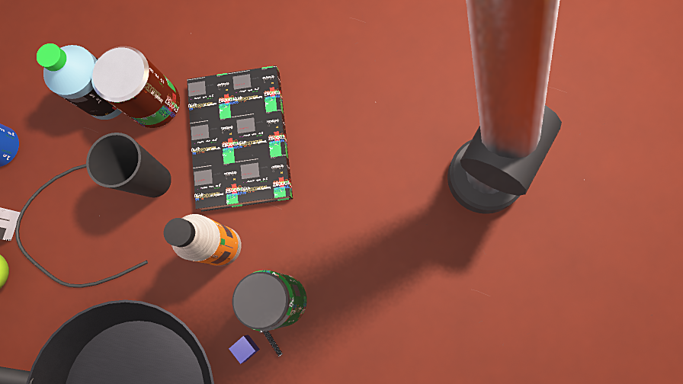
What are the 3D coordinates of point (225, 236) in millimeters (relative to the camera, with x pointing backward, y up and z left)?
(-647, -54, 140)

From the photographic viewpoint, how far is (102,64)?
2.181 feet

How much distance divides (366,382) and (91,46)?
24.31 inches

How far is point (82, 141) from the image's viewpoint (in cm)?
76.7

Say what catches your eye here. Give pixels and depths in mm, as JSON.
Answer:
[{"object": "block", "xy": [244, 349], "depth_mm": 666}, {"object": "cup", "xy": [122, 162], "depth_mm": 698}, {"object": "book", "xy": [238, 139], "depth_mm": 723}]

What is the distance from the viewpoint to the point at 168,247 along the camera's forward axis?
72.5cm

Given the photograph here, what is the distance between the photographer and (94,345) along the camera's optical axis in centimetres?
70.3

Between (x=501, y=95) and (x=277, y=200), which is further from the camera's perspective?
(x=277, y=200)

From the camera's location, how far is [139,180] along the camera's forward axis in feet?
2.122

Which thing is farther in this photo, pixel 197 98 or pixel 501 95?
pixel 197 98

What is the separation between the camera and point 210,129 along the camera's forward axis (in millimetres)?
729

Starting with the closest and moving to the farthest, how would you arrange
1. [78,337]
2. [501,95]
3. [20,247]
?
[501,95]
[78,337]
[20,247]

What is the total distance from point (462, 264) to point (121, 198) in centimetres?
47.0

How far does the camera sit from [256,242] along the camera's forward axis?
2.348 ft

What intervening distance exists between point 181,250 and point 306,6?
0.402m

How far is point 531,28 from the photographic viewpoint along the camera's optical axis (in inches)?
12.71

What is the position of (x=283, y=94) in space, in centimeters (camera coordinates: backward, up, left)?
(-75.4, 13.8, 8.1)

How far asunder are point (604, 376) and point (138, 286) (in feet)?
1.969
